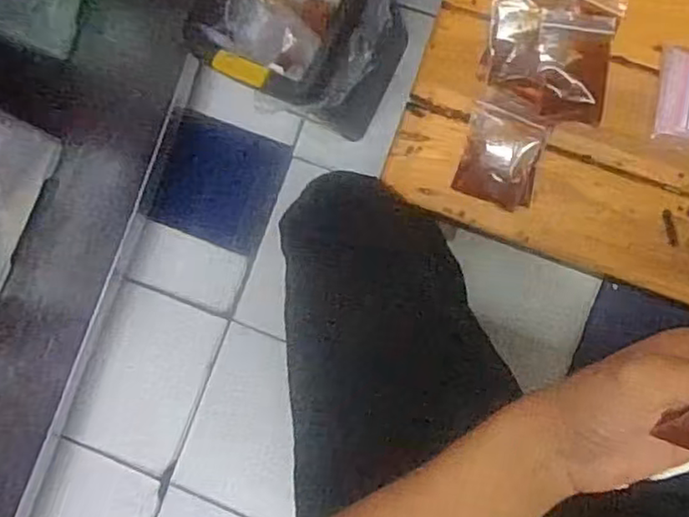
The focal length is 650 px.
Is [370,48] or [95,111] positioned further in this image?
[95,111]

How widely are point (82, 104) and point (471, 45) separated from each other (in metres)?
0.757

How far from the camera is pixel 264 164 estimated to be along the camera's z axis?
116.2cm

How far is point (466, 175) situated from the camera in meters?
0.618

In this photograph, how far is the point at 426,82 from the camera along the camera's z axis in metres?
0.643

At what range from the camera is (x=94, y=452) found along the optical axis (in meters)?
1.159

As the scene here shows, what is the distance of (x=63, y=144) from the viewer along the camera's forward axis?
3.779ft

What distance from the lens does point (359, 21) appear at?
86.3 centimetres

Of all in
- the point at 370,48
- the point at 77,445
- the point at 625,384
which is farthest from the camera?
the point at 77,445

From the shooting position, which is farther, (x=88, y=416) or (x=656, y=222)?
(x=88, y=416)

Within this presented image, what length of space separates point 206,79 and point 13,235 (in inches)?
15.50

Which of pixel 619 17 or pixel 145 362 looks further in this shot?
pixel 145 362

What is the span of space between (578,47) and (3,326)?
1016 millimetres

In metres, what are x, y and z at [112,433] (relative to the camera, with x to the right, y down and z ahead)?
(-0.383, 0.296, 1.163)

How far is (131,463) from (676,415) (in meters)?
1.038

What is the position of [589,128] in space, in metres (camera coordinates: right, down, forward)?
(0.230, -0.122, 0.590)

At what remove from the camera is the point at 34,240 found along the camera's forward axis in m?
1.166

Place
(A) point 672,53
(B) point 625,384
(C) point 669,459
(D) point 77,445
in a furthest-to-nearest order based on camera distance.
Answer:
(D) point 77,445 → (A) point 672,53 → (C) point 669,459 → (B) point 625,384

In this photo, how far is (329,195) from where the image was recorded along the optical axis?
0.623 metres

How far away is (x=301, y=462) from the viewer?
0.565 meters

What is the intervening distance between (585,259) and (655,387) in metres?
0.343

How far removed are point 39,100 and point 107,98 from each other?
0.366ft

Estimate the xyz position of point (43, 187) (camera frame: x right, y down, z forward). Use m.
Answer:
(-0.476, -0.113, 1.146)
